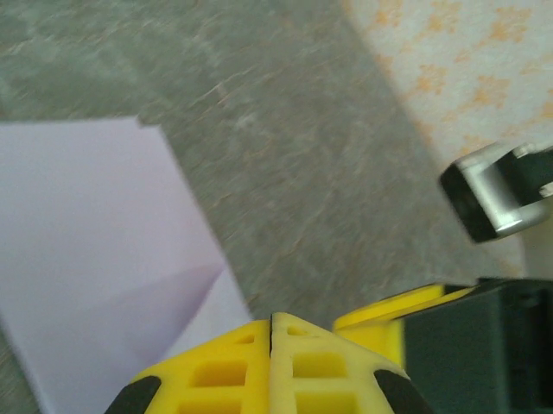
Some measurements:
how much deeper in the frame is the spot at (85, 394) than the spot at (199, 353)
A) 0.06 meters
B) 0.09 meters
A)
Compare the depth of the paper at (95, 251) and the spot at (494, 301); which is closer to the camera?
A) the spot at (494, 301)
B) the paper at (95, 251)
A)
I'd like the distance from the camera to the spot at (270, 251).
A) 0.76 meters
B) 0.50 meters
C) 0.22 meters
D) 0.33 meters
C)
